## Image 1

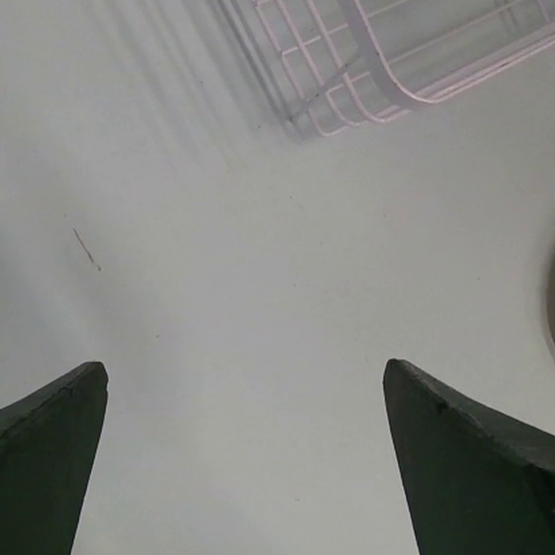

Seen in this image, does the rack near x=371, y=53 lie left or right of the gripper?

right

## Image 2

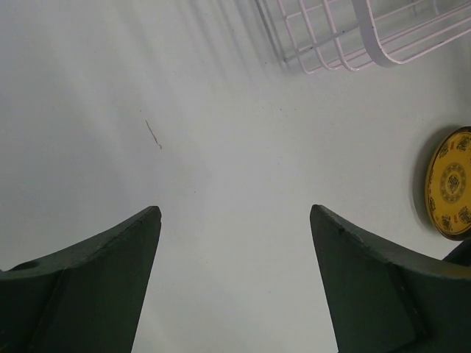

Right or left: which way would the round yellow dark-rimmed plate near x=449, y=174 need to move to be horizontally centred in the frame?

left

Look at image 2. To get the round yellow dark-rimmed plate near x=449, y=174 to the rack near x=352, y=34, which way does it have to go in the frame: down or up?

up

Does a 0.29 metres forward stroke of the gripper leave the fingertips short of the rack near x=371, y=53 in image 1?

No.

